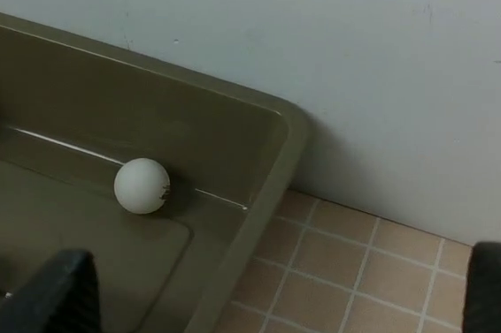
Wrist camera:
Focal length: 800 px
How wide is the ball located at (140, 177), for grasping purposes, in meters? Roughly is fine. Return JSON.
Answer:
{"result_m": 0.04}
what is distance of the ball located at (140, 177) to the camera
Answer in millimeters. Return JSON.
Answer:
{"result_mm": 568}
